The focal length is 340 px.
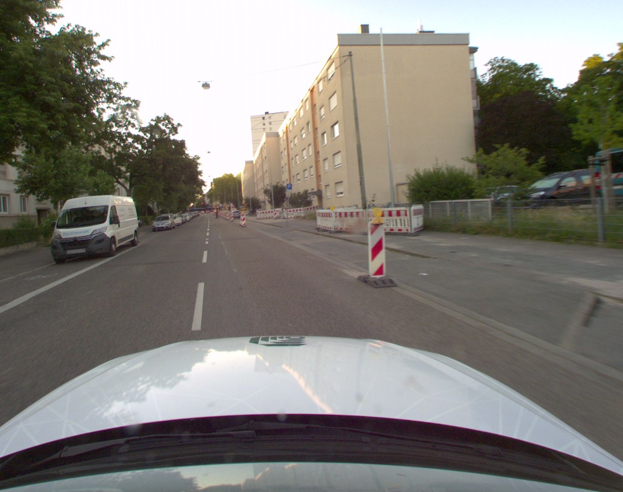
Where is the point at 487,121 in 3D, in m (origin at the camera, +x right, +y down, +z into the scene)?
(15.30, -10.86, 30.87)

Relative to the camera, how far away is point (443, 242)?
452 inches

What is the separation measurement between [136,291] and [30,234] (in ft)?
53.3

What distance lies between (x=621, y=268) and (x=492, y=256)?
2.18 m

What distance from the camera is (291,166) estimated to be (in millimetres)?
54494

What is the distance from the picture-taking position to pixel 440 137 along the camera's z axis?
3136 centimetres

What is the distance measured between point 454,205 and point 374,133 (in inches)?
598

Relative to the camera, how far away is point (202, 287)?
689 centimetres

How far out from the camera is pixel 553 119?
94.3 ft

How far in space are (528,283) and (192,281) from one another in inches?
248

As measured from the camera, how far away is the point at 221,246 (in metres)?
14.8

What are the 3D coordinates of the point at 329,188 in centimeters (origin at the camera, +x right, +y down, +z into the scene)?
(170, -616, 3625)

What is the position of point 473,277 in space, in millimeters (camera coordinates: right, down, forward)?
(2976, 538, 6863)

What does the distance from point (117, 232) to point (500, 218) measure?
14.8 m

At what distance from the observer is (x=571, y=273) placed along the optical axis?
6601mm

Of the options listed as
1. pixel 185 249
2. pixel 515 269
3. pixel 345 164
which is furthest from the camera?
pixel 345 164

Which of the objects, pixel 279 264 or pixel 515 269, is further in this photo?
pixel 279 264

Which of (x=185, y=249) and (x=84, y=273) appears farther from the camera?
(x=185, y=249)

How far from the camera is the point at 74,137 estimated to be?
34.7ft

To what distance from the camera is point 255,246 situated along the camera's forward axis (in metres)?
14.2

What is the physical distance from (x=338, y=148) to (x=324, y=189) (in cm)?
692

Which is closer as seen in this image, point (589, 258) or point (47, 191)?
point (589, 258)

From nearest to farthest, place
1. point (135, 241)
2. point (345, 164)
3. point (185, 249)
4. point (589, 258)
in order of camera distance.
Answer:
point (589, 258), point (185, 249), point (135, 241), point (345, 164)
